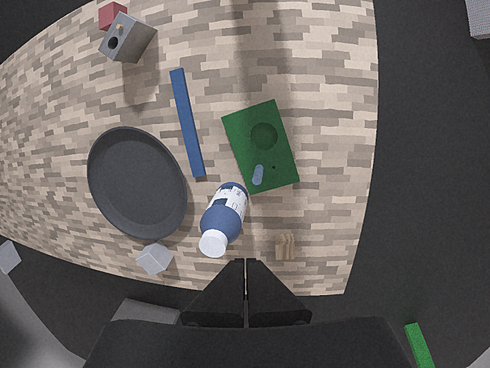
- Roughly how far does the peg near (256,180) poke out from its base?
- About 0.047 m
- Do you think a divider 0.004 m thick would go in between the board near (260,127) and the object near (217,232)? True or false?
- True
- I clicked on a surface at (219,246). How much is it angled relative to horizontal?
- About 0 deg
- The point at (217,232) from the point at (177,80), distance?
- About 0.214 m
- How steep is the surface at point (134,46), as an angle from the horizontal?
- About 90 deg
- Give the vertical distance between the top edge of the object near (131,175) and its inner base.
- About 0.016 m
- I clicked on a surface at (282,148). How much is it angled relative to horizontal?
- About 0 deg
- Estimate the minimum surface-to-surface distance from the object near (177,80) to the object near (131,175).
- About 0.014 m
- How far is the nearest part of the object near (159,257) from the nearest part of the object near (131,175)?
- About 0.010 m
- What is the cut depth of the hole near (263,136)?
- About 0.007 m
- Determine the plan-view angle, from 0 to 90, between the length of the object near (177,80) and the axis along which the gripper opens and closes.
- About 80 deg
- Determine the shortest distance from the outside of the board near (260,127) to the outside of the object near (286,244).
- About 0.087 m
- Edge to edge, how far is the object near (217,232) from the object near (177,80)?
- About 0.028 m
